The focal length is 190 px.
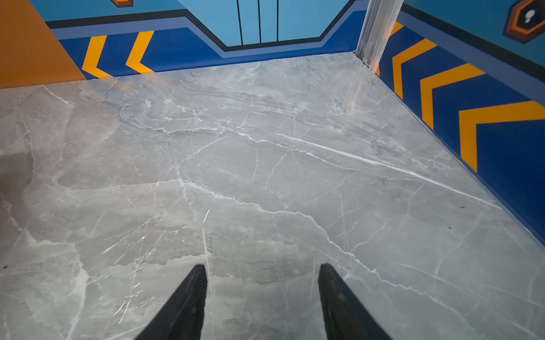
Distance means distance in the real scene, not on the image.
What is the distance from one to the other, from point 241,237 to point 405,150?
8.22 inches

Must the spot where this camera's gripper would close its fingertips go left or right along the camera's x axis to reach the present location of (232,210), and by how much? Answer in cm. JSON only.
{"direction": "left", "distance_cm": 3.3}

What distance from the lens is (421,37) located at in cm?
30.8

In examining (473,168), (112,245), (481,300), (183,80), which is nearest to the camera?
(481,300)

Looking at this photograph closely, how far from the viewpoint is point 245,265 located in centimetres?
15.8

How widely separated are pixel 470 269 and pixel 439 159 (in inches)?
4.40

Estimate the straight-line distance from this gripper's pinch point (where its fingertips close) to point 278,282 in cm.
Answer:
6.7

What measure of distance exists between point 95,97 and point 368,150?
422 millimetres

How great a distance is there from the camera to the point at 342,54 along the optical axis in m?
0.378

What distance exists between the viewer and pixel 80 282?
154mm

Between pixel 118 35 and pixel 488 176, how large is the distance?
0.609m

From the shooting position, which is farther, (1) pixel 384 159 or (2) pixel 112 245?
(1) pixel 384 159

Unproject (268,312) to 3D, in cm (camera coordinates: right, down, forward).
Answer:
(0.1, 10.0, 13.9)

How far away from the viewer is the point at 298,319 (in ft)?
0.446

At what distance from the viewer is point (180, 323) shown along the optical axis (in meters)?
0.061

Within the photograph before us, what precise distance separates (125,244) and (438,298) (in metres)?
0.256

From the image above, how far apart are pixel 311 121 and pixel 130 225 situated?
0.769 feet

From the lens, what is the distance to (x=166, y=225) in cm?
18.1

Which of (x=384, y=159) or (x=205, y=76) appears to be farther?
(x=205, y=76)

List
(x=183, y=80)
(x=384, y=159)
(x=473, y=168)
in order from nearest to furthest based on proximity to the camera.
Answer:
(x=384, y=159)
(x=473, y=168)
(x=183, y=80)

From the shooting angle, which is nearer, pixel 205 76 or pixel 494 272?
pixel 494 272

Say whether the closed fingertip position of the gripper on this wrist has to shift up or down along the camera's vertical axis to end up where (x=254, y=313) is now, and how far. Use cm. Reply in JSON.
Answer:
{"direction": "down", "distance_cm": 5.0}

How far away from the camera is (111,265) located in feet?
0.526

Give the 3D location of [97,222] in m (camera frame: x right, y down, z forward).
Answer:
(-0.163, 0.051, 0.184)

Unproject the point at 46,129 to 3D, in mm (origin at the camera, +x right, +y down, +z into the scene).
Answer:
(-312, -47, 270)

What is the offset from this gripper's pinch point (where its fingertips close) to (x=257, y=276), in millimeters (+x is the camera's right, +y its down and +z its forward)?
(-7, 33, 59)

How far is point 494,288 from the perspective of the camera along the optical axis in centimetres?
14.3
